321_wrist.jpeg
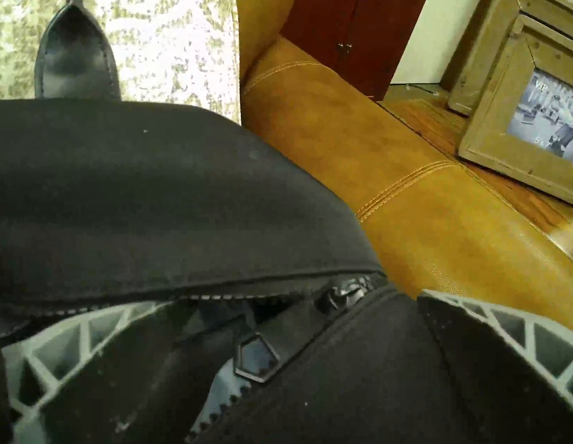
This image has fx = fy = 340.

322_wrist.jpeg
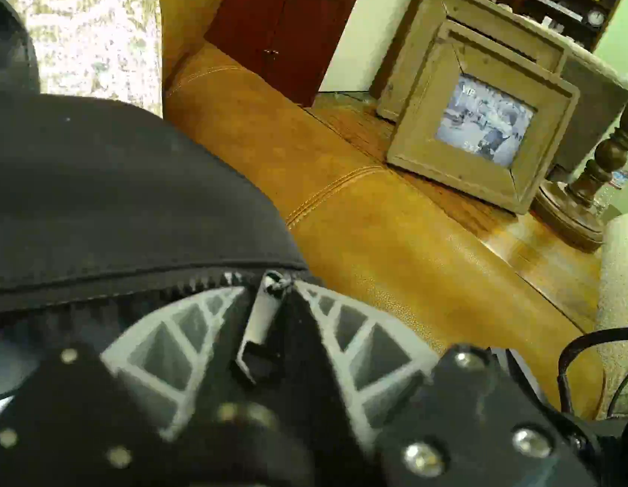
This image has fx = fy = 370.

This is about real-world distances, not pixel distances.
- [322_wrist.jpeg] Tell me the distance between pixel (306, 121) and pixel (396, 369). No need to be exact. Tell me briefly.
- It comes to 45 centimeters.
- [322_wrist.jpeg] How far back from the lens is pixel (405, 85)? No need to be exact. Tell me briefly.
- Roughly 77 centimeters.
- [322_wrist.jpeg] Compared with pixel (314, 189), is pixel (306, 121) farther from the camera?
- Yes
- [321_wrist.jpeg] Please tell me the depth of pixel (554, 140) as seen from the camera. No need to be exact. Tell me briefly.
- 52 centimeters or so.
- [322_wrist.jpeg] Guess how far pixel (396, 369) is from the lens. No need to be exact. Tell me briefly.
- 8 centimeters, roughly.
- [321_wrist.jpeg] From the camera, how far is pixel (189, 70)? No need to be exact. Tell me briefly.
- About 21 centimeters from the camera.
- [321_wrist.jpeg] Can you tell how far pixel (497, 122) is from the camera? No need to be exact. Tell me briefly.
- Close to 52 centimeters.
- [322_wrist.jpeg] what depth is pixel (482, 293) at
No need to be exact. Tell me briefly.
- 37 centimeters, roughly.
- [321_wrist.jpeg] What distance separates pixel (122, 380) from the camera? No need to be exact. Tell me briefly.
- 8 centimeters.
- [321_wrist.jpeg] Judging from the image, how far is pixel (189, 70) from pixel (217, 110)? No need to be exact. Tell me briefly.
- About 4 centimeters, straight-line.
